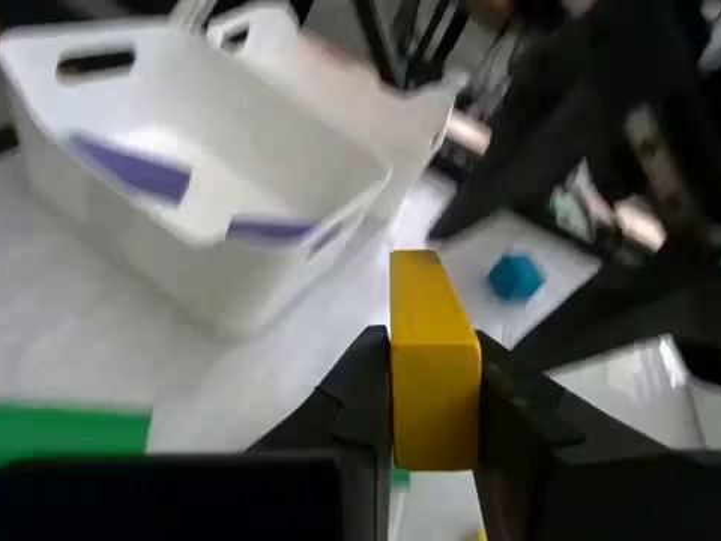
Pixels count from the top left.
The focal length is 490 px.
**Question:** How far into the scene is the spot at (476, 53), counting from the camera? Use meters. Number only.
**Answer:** 2.896

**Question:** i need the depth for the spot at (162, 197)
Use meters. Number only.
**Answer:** 0.324

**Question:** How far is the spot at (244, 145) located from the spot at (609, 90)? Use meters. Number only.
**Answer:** 0.284

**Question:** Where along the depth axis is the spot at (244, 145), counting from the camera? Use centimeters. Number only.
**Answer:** 36.5

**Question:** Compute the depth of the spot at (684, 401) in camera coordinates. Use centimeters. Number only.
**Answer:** 40.4

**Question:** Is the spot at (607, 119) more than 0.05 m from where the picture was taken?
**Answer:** Yes.

